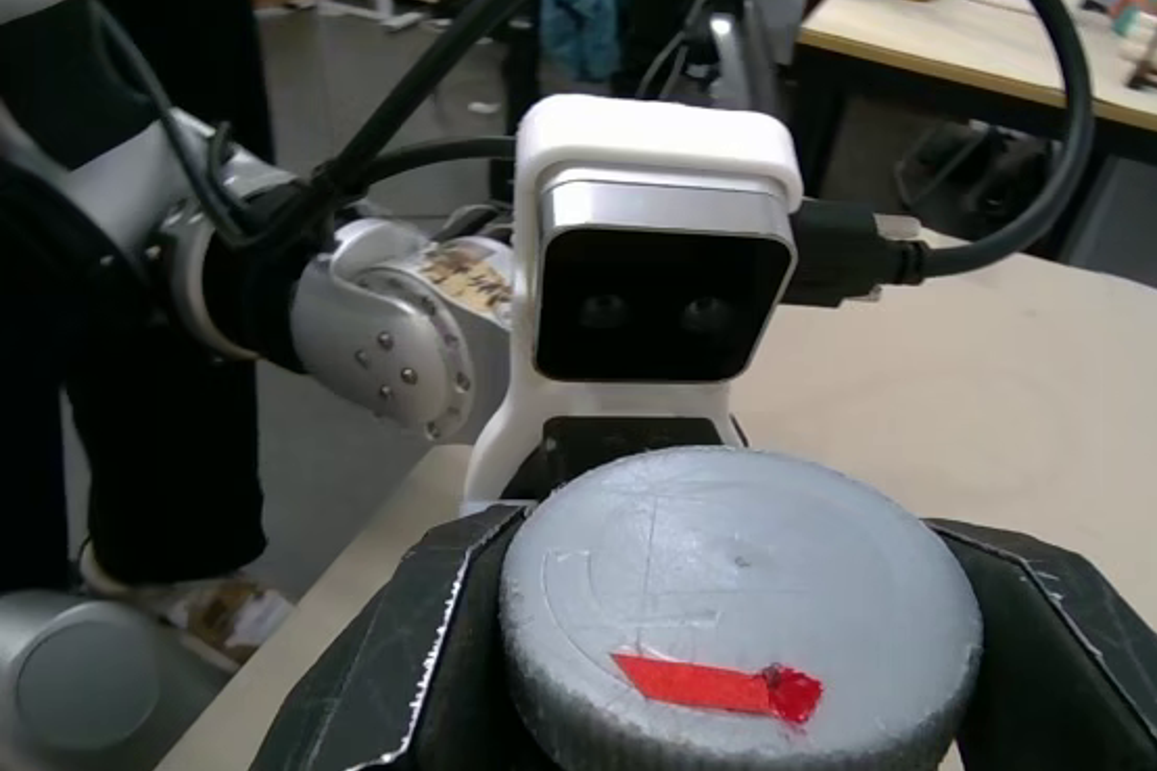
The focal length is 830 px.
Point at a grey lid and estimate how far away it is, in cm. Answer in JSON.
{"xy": [721, 556], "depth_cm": 8.3}
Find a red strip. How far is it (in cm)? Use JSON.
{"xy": [782, 692], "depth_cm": 7.0}
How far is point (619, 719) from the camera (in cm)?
6.7
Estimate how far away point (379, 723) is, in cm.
6.0
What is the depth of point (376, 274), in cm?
23.6
